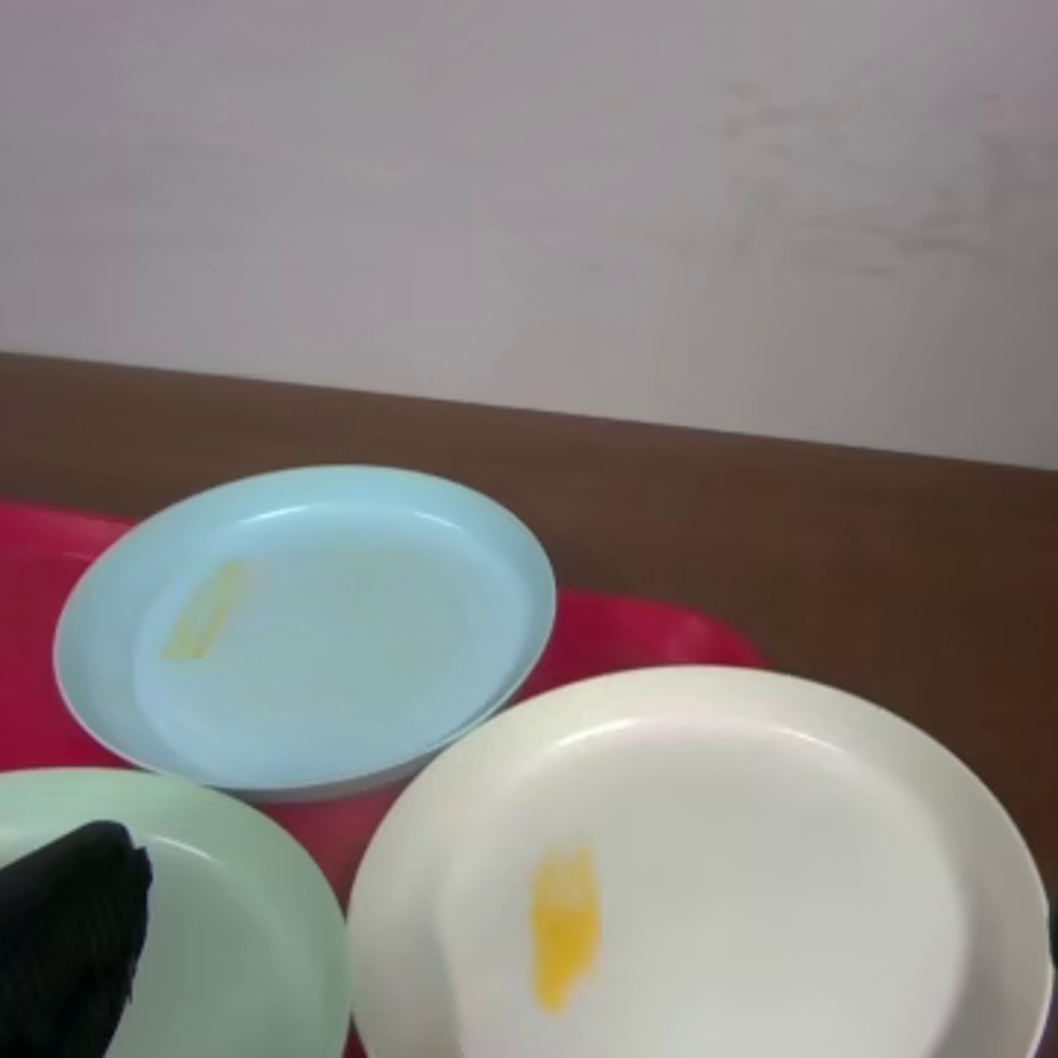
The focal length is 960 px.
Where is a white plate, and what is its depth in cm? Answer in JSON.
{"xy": [709, 818], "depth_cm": 30.2}
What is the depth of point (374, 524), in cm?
43.6
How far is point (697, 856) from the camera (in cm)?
28.9
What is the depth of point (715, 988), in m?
0.25
